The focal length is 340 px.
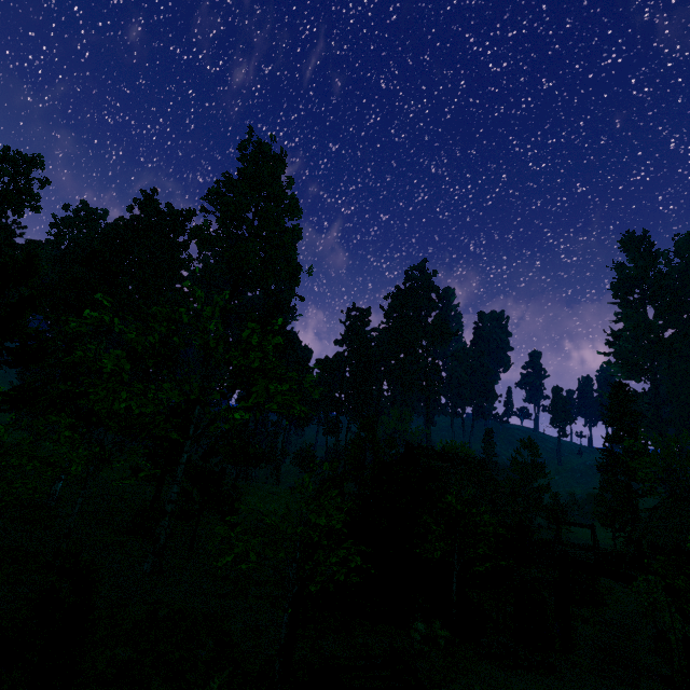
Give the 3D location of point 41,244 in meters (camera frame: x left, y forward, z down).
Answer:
(67.52, 76.75, -22.43)

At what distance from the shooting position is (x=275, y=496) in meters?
42.3

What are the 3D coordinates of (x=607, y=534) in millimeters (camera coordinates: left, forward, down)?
(-46275, 60812, 33352)

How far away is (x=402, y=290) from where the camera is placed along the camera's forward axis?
76.9 meters

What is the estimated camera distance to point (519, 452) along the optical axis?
55.1 metres

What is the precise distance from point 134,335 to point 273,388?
254 inches

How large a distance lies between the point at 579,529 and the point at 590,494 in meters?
12.0

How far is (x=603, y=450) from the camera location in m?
51.7

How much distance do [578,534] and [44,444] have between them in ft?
250

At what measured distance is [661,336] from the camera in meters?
74.2

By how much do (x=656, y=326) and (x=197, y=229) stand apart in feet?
316

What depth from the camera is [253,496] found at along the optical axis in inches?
1614

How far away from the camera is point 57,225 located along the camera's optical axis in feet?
177

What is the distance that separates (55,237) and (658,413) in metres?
124

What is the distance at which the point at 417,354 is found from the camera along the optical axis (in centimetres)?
7306

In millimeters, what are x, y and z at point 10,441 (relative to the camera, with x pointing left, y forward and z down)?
(27896, 28750, 8041)

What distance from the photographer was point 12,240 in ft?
126
